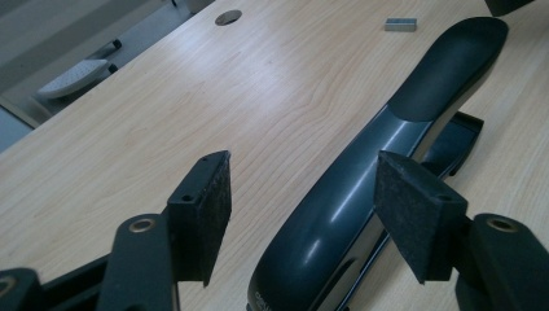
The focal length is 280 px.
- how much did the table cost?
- i can't tell the table's price from a photo.
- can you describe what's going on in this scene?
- a gripper with two dark fingers is held over a light wood-grain table, with a dark stapler lying between and beyond the fingers. there's a small grey block near the far edge and a round hole in the tabletop. part of a chair and the floor can be seen in the background.
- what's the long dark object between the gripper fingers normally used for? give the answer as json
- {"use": "fastening sheets of paper together"}
- 300 millimeters: is the black stapler at (361, 188) farther than that from the camera? Return a boolean.
- false
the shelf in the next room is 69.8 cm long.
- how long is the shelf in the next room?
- 69.8 cm
- ok so the point at (272, 252) and the point at (99, 113), which one is further away from the camera in this shot
- the point at (99, 113)
